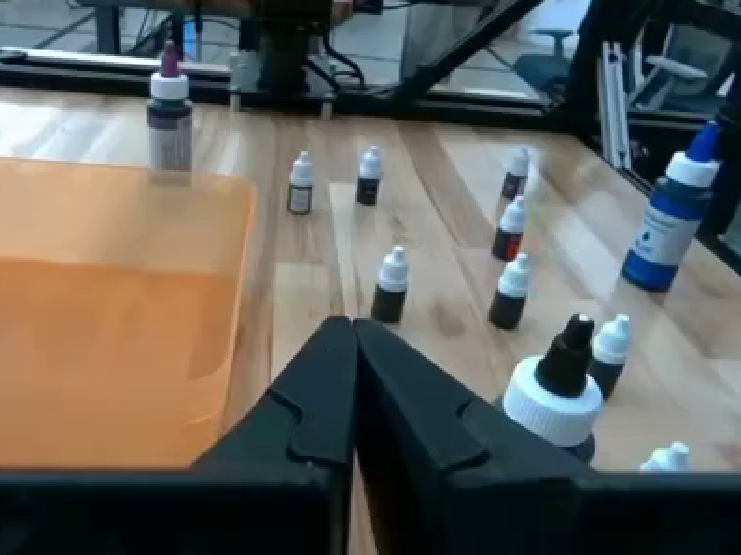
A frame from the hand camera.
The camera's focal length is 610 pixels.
the larger blue-labelled bottle at pixel (671,223) camera range ... 16.3 inches
sideways move to the larger blue-labelled bottle at pixel (671,223) ... 9.5 inches to the right
